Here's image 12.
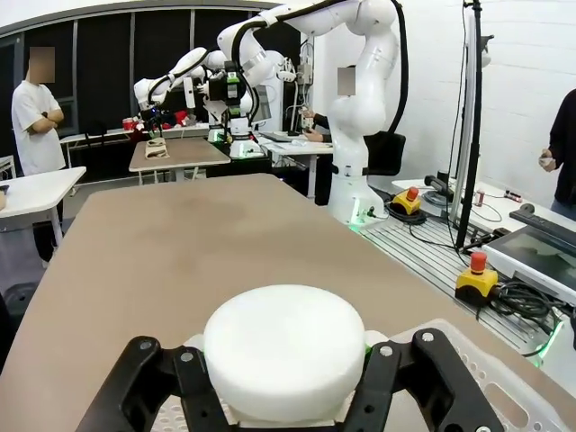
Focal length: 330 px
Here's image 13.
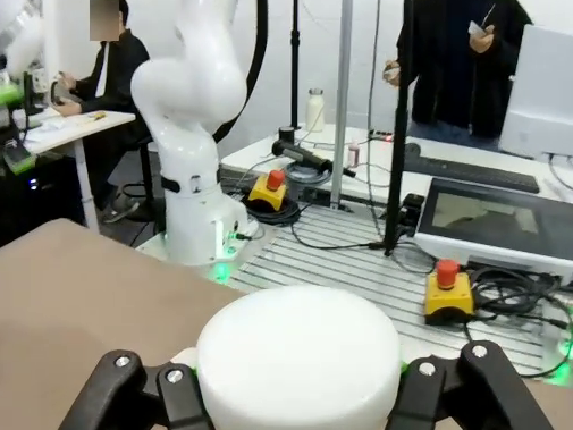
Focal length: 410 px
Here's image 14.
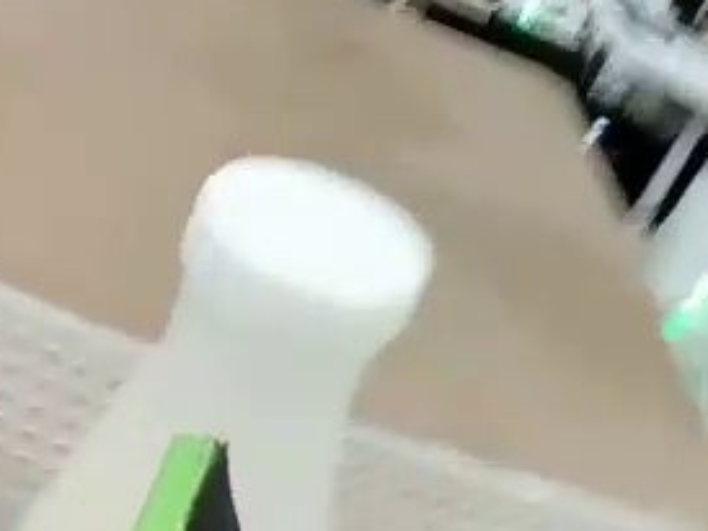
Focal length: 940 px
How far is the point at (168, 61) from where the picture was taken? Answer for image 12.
390.5cm
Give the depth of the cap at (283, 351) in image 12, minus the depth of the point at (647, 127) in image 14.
-247.6cm
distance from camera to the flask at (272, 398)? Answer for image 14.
19.7cm
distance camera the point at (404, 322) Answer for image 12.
37.9cm
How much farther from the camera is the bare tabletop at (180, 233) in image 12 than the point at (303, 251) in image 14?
42.9cm
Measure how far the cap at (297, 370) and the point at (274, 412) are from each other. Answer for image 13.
1.3cm
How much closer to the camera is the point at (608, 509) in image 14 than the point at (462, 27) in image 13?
104.0cm
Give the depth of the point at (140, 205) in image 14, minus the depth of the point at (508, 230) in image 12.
-35.7cm
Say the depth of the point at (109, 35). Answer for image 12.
339.8cm
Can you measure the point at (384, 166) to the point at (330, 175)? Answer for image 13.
20.2cm
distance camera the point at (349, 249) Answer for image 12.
56.9cm
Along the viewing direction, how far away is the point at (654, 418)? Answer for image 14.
54.3cm
